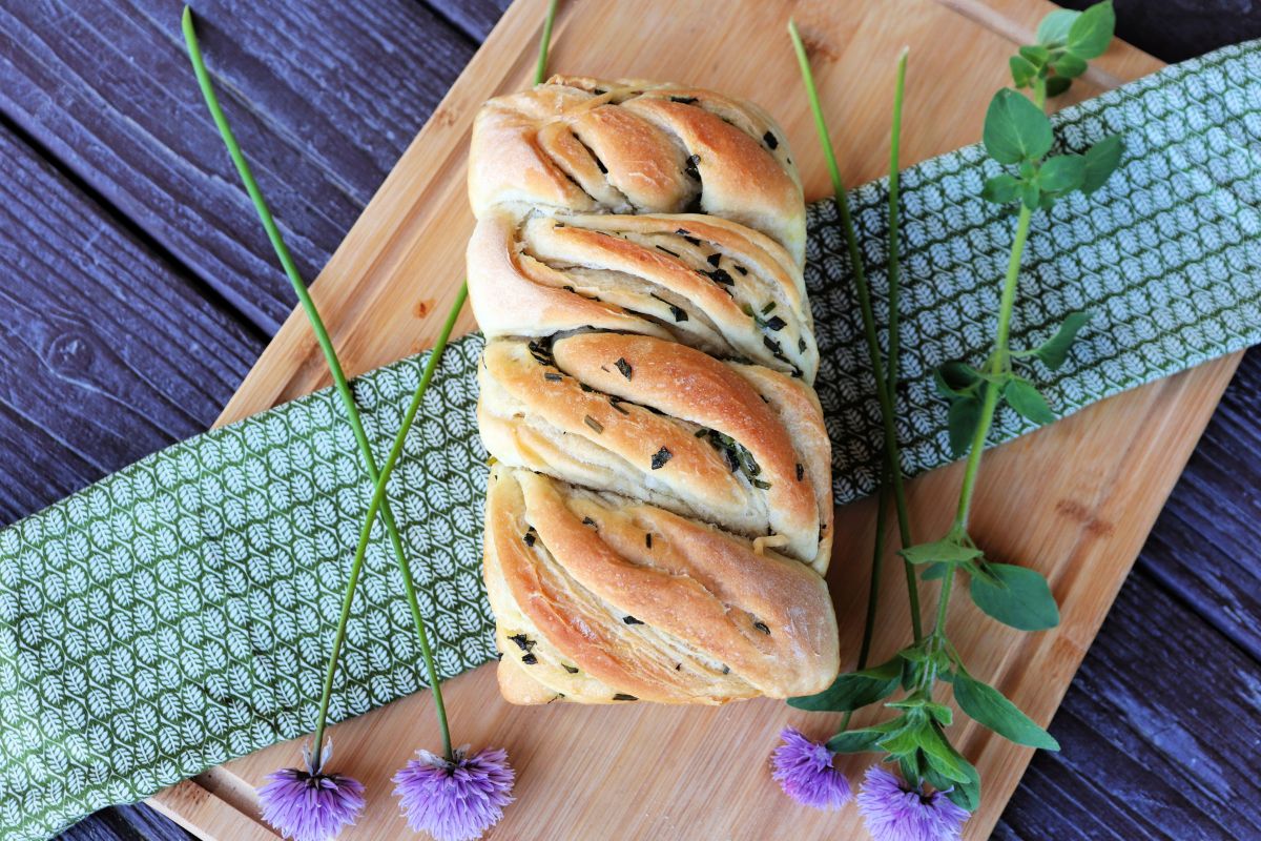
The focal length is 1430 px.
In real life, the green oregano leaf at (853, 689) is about 1.5 in long.
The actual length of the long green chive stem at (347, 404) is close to 10.4 in.
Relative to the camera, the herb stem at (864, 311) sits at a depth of 19.2 in.
